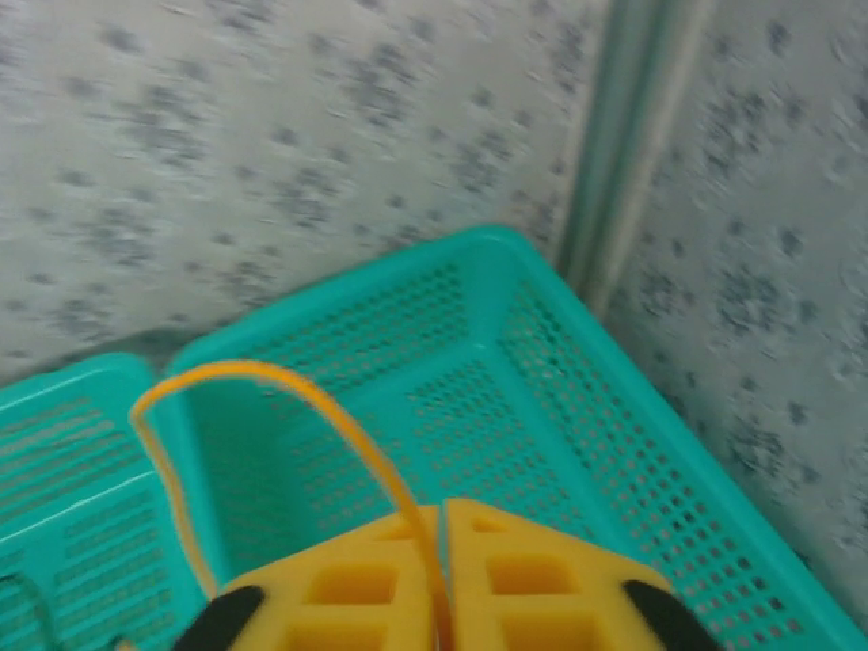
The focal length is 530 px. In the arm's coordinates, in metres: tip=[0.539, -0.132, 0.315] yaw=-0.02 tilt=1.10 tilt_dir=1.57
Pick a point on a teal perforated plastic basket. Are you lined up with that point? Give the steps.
Teal perforated plastic basket: at (453, 345)
Going straight down, the gripper lands: below the image
Offset right in the image: about 0.003 m
Offset up in the image: about 0.228 m
Image right, in the arm's axes = (cos(yaw), sin(yaw)) = (cos(-0.02), sin(-0.02)) = (1.000, -0.020)
Image up, in the arm's axes = (-sin(yaw), cos(yaw)) = (0.020, 1.000)
Move = offset right * image right + offset up * image up = 0.003 * (1.000, -0.020) + 0.228 * (0.020, 1.000) = (0.008, 0.228) m
Goal = tip + move = (0.539, -0.132) + (0.008, 0.228) = (0.547, 0.096) m
Distance to move = sqrt(0.008^2 + 0.228^2) = 0.228 m
Lined up (within 0.02 m)? 0.228 >= 0.02, so no
